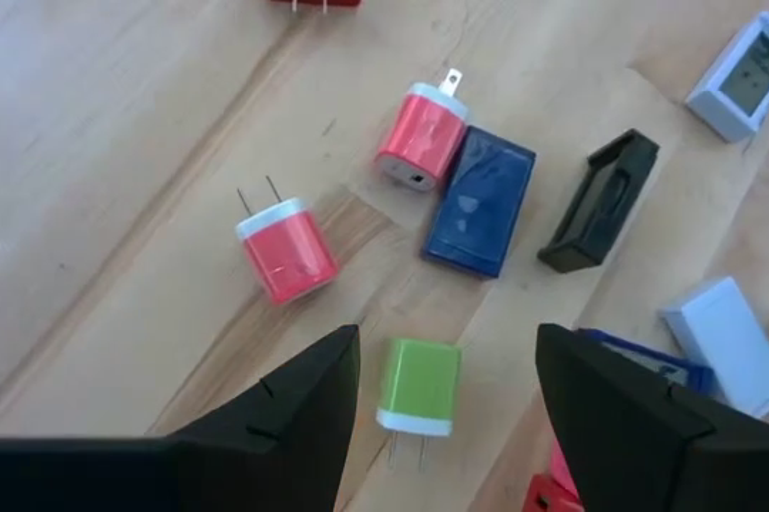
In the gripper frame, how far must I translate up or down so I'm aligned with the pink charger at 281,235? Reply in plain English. That's 0.6 centimetres up, gripper frame.
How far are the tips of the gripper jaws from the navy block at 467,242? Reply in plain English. Something like 8.9 centimetres.
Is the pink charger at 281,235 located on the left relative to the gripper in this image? yes
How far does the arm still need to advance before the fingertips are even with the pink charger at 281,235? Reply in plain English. Around 6.7 centimetres forward.
